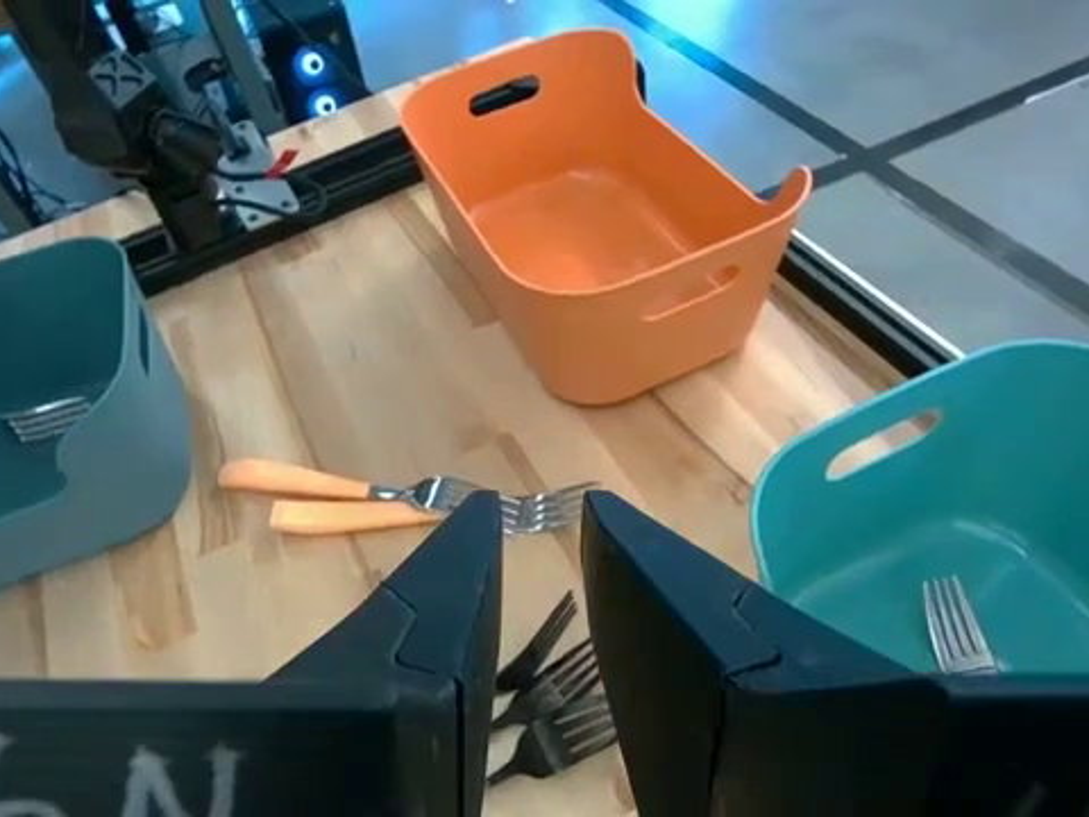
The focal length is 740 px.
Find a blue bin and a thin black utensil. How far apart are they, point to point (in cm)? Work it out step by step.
Blue bin: pixel (1042, 500), depth ≈ 35.0 cm
Thin black utensil: pixel (518, 677), depth ≈ 37.4 cm
Offset in the image plane ≈ 26.7 cm
Depth offset = 37.4 − 35.0 = 2.4 cm
Distance = √(offset in the image plane² + depth offset²) = √(26.7² + 2.4²) = 26.8 cm
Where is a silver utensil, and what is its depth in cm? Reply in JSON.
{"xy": [956, 636], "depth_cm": 34.7}
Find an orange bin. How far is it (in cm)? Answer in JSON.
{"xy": [618, 246], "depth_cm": 57.0}
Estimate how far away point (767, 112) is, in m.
2.14
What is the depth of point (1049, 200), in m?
1.72
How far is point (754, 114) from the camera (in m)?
2.14
